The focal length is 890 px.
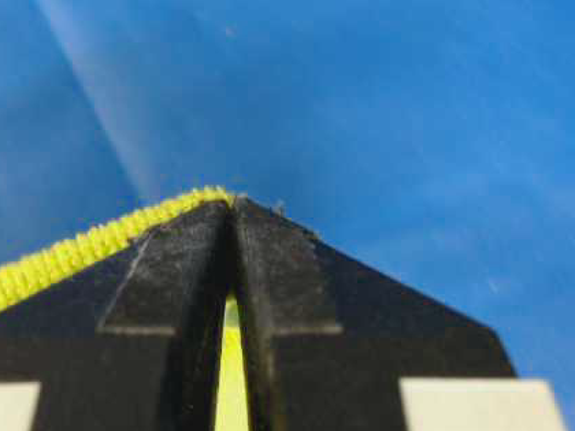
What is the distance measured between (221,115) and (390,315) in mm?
176

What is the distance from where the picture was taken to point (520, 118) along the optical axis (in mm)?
270

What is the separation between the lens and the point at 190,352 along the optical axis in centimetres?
9.4

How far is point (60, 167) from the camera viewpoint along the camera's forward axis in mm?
256

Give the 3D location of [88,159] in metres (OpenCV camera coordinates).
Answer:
(-0.058, -0.016, 0.257)

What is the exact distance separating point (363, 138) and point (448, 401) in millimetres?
189

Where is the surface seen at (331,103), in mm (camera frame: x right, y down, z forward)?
(13, -34, 267)

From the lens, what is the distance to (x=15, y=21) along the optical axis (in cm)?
26.5

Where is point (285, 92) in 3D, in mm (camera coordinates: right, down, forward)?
(-1, -37, 266)

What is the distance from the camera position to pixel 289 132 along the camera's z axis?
0.264 meters

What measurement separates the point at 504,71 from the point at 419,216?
0.053 m

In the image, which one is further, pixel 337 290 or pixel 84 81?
pixel 84 81

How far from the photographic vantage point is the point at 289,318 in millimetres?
95

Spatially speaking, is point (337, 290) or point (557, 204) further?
point (557, 204)

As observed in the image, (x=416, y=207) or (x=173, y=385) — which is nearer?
(x=173, y=385)

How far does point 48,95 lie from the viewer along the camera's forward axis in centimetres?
26.0

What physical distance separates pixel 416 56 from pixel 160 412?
0.692ft

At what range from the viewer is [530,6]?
0.914 ft

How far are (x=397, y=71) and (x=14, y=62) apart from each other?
115 mm

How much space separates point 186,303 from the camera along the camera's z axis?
0.319 ft

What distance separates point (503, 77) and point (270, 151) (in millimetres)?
75
